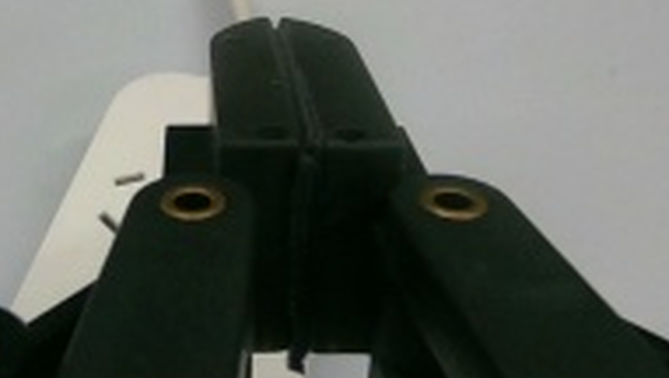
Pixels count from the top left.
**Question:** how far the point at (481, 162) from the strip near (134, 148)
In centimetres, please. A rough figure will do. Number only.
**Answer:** 11

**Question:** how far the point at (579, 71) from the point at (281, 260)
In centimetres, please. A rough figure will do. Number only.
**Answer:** 21

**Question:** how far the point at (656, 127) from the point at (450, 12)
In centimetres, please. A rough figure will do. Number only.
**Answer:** 8

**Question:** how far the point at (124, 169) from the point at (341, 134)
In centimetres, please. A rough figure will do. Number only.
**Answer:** 12

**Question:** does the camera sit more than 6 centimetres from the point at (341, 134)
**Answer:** Yes.

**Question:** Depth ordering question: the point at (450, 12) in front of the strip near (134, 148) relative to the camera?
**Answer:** No.

